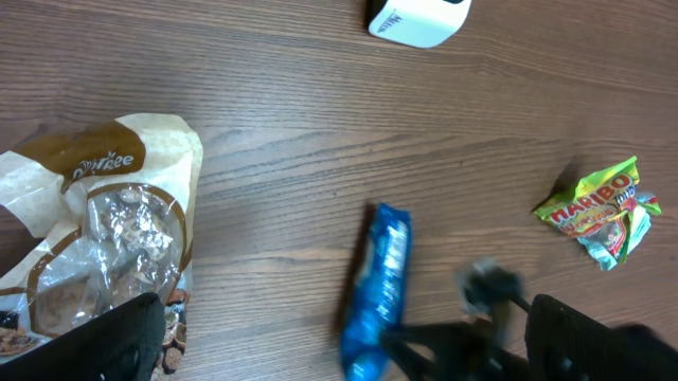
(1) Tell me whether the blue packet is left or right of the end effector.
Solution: Right
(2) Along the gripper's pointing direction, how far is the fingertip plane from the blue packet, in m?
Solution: Approx. 0.181m
